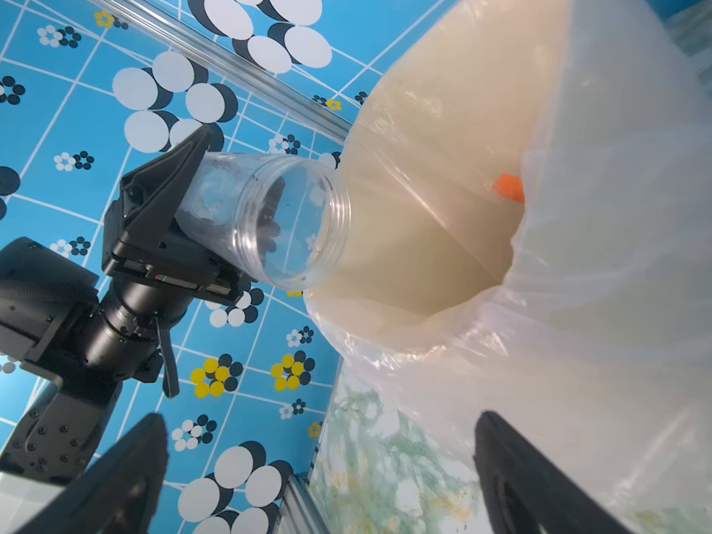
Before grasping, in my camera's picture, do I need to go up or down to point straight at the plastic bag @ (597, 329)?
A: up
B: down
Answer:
A
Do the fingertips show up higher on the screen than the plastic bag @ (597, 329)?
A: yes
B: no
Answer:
B
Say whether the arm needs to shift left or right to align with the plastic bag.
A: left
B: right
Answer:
B
